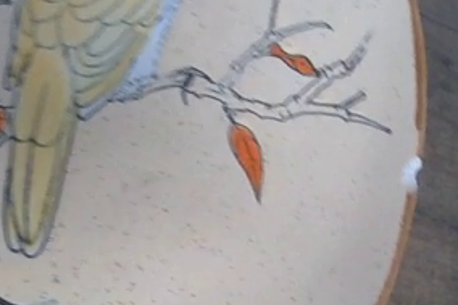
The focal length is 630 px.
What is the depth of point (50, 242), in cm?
14.6
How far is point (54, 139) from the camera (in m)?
0.15
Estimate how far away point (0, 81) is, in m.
0.14
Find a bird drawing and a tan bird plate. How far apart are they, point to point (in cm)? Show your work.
Bird drawing: pixel (95, 8), depth ≈ 15.2 cm
Tan bird plate: pixel (34, 139), depth ≈ 14.4 cm
Offset across the image ≈ 3.5 cm
Depth offset = 15.2 - 14.4 = 0.8 cm
Total distance = √(offset across the image² + depth offset²) = √(3.5² + 0.8²) = 3.6 cm
